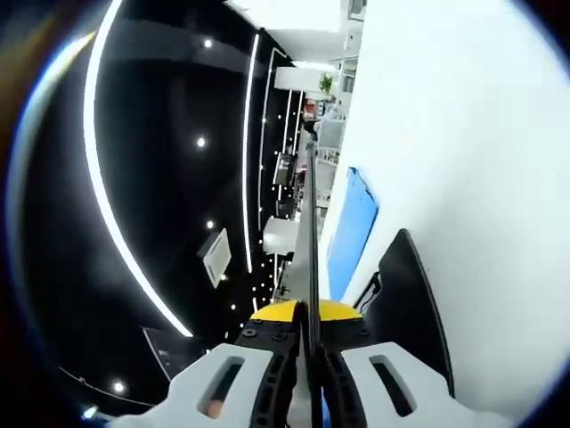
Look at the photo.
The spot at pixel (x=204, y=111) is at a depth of 2.5 m.
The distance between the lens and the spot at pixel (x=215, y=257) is 3.4 m.
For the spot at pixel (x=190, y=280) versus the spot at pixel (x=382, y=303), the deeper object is the spot at pixel (x=190, y=280).
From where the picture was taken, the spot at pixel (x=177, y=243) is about 2.6 m away.
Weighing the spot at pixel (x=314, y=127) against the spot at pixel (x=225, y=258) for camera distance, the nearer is the spot at pixel (x=314, y=127).
